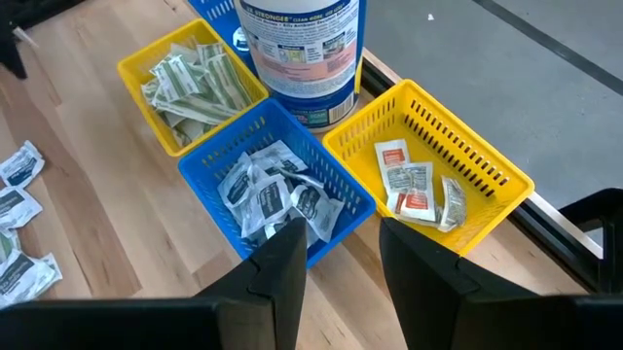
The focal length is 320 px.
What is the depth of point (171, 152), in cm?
29.4
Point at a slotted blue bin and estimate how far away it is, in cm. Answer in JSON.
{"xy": [267, 125], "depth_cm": 32.8}
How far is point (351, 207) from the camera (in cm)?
29.8
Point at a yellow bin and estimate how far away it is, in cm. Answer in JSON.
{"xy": [196, 34], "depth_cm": 37.2}
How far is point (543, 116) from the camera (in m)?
1.322
